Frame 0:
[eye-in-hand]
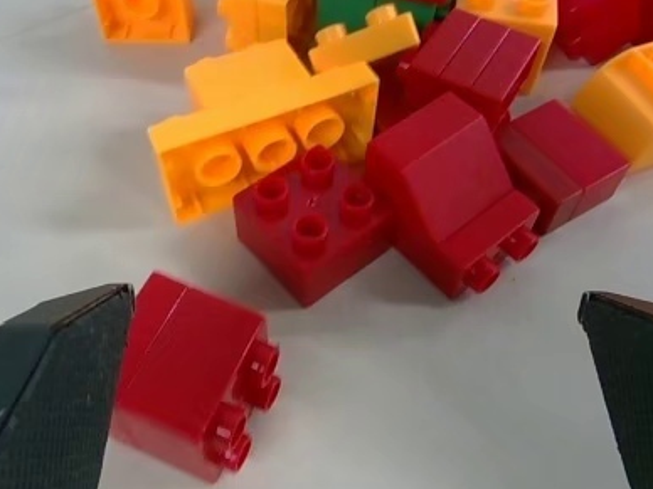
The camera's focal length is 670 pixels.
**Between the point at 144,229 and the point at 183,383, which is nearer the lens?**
the point at 183,383

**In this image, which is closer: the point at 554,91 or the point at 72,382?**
the point at 72,382

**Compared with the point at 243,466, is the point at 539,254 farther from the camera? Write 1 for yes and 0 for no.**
1

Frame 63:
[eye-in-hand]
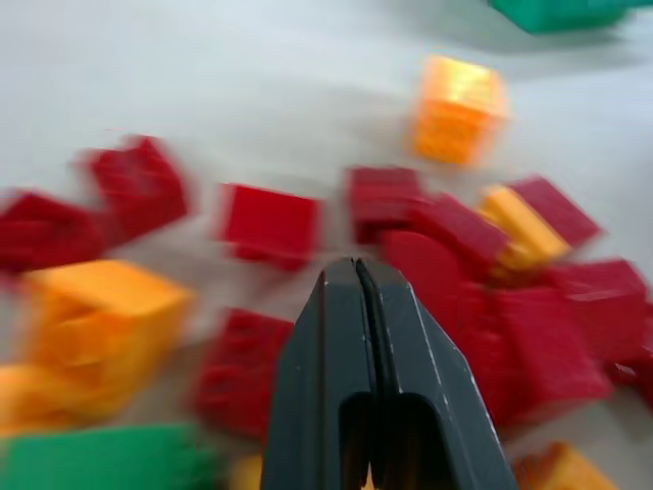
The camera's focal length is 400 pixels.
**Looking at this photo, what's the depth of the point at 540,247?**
5.2 in

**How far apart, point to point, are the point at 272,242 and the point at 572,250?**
3.9 in

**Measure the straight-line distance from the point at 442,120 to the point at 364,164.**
1.6 in

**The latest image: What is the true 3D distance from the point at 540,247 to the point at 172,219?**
5.1 in

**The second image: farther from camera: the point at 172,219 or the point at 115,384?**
the point at 172,219

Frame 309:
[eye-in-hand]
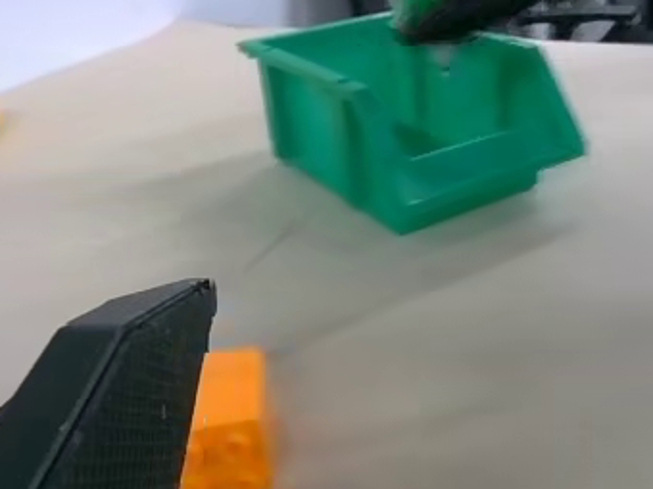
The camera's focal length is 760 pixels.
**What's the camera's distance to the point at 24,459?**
2.5 in

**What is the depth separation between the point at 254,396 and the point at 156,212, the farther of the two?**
8.0 in

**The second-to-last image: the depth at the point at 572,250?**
5.2 in

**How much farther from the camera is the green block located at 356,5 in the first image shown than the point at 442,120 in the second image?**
1.1 in

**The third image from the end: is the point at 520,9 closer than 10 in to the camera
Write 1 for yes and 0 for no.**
1

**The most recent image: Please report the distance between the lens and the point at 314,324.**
12.8 in

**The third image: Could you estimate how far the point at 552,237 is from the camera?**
14.4 in

